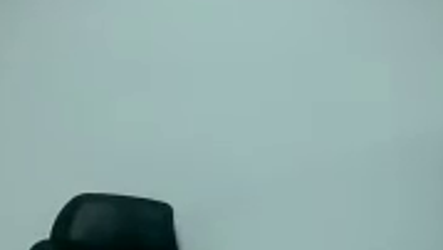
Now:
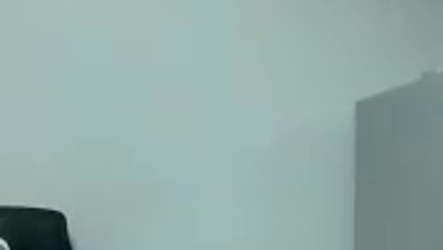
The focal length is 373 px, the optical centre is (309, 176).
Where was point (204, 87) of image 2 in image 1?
[318, 89]
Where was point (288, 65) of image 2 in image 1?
[405, 68]
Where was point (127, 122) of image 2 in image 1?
[240, 121]
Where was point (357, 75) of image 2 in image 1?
out of view
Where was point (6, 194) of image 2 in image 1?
[117, 184]
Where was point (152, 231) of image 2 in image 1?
[257, 231]
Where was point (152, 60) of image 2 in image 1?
[266, 60]
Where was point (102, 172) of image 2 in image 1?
[213, 168]
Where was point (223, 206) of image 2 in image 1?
[332, 212]
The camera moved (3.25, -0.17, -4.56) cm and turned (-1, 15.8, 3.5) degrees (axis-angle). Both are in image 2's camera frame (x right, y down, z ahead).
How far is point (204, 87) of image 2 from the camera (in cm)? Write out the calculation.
Same point in image 1: (318, 89)
Lens distortion: small
Without the rotation = (318, 89) rotated by (1, -15.8, -3.5) degrees = (207, 82)
Disparity in y = 82 − 87 = -5 px, too small to triangulate
Estimated depth ≈ 108.9 cm
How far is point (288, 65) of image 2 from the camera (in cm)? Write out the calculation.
Same point in image 1: (405, 68)
Lens distortion: small
Without the rotation = (405, 68) rotated by (1, -15.8, -3.5) degrees = (294, 62)
Disparity in x = 294 − 288 = 6 px, too small to triangulate
Estimated depth ≈ 118.5 cm
